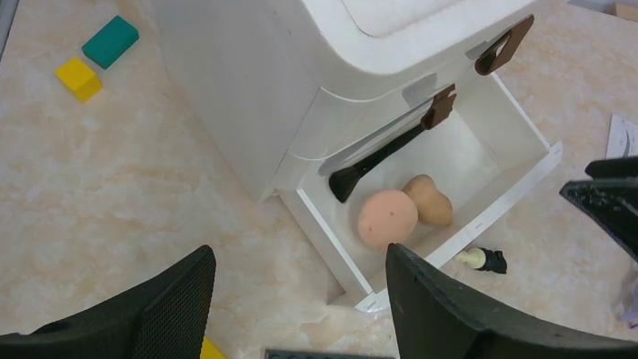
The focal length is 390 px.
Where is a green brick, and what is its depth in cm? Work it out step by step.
Location: (115, 36)
Edges: (91, 60), (129, 24)
Size in pixels = sqrt((129 - 91)**2 + (60 - 24)**2) = 52 px
True size ~ 5.1 cm
Distance from the camera = focal length * true size / size in pixels = 390 * 5.1 / 52 = 38.2 cm
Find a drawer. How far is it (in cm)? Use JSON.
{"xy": [484, 154], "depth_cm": 44.0}
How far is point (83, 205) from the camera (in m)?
0.347
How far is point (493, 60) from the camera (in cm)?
23.2
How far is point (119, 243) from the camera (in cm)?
34.6
